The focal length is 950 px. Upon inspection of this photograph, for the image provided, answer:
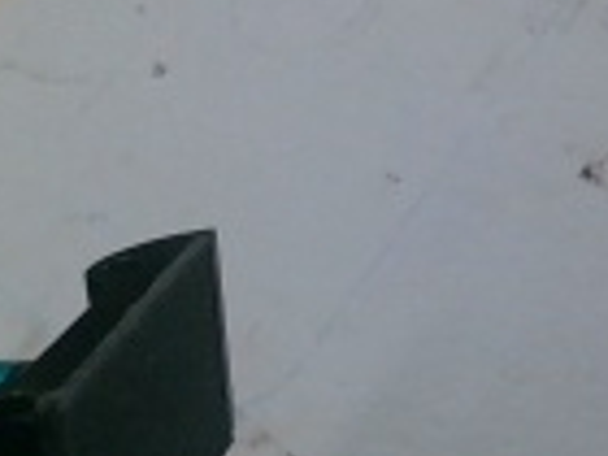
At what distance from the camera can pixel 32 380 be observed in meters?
0.079

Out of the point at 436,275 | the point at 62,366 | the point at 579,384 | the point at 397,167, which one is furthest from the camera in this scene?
the point at 397,167

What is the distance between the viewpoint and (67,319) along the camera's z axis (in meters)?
0.293

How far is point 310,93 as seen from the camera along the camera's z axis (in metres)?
0.307

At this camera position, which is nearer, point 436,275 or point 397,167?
point 436,275

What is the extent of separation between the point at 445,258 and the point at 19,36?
195 millimetres

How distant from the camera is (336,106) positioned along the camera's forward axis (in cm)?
30.1

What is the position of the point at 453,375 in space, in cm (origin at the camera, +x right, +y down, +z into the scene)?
(3.9, 3.8, 23.9)

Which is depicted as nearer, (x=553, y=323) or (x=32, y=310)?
(x=553, y=323)

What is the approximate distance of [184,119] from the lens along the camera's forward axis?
32.0 cm

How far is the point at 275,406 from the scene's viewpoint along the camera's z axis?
9.97 inches

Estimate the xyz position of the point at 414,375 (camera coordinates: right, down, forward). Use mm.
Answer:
(29, 38, 243)

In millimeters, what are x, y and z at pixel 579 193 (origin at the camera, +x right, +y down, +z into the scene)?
(76, -10, 254)

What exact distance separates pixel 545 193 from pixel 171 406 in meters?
0.183

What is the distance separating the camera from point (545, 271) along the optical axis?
24.5 cm

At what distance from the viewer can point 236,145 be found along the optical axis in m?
0.306

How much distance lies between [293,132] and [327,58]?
3.0cm

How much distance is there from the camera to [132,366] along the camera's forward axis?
0.283ft

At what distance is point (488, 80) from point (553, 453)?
119mm

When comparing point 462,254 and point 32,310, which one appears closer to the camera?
point 462,254

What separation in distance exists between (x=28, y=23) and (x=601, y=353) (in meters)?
0.249

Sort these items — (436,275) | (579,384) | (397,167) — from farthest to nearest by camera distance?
(397,167) → (436,275) → (579,384)

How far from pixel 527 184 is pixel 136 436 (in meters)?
0.194
